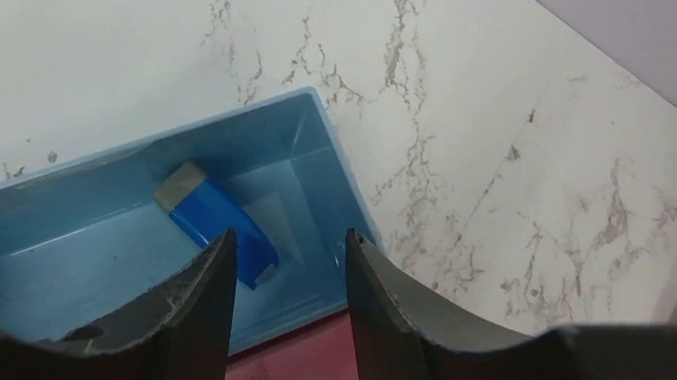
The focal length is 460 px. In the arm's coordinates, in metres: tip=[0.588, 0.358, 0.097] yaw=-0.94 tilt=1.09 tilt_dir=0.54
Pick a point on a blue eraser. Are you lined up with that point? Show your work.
Blue eraser: at (194, 201)
Going straight down, the gripper lands at: (278, 250)
Gap right in the image ≈ -0.031 m
Gap up in the image ≈ 0.017 m
Image right, in the arm's axes = (cos(yaw), sin(yaw)) = (cos(-0.94), sin(-0.94)) = (0.590, -0.808)
Image up, in the arm's axes = (-sin(yaw), cos(yaw)) = (0.808, 0.590)
Move = gap right * image right + gap up * image up = -0.031 * (0.590, -0.808) + 0.017 * (0.808, 0.590) = (-0.005, 0.035) m
New position = tip + move = (0.588, 0.358) + (-0.005, 0.035) = (0.583, 0.393) m
Distance to move = sqrt((-0.005)^2 + 0.035^2) = 0.035 m
Lined up (within 0.02 m)? 0.035 >= 0.02, so no
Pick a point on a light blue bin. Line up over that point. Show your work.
Light blue bin: at (33, 256)
Going straight down, the gripper lands at: (278, 250)
Gap right in the image ≈ -0.102 m
Gap up in the image ≈ -0.001 m
Image right, in the arm's axes = (cos(yaw), sin(yaw)) = (cos(-0.94), sin(-0.94)) = (0.590, -0.808)
Image up, in the arm's axes = (-sin(yaw), cos(yaw)) = (0.808, 0.590)
Move = gap right * image right + gap up * image up = -0.102 * (0.590, -0.808) + (-0.001) * (0.808, 0.590) = (-0.061, 0.082) m
New position = tip + move = (0.588, 0.358) + (-0.061, 0.082) = (0.527, 0.440) m
Distance to move = sqrt((-0.061)^2 + 0.082^2) = 0.102 m
Lined up before moving (within 0.02 m)? 0.102 >= 0.02, so no
